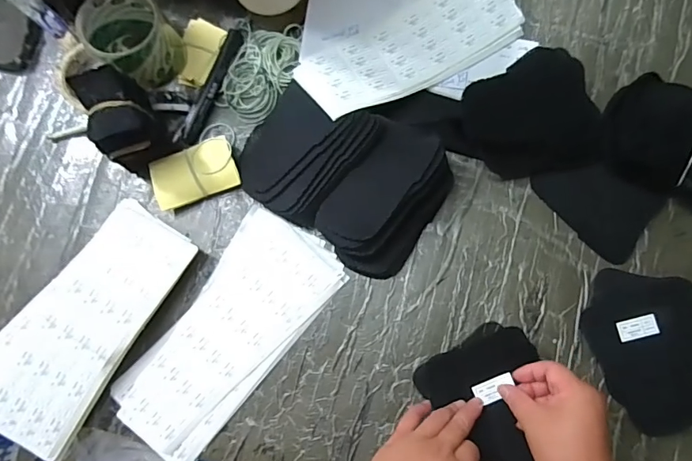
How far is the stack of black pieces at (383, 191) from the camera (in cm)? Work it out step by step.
Edge pixels: (428, 132), (343, 265)
Actual span ≈ 17.3 cm
Apparent span = √((428 - 343)² + (265 - 132)²) = 158 px
Focal length ≈ 440 px
Distance = focal length × actual span / apparent span = 440 × 17.3 / 158 = 48.2 cm
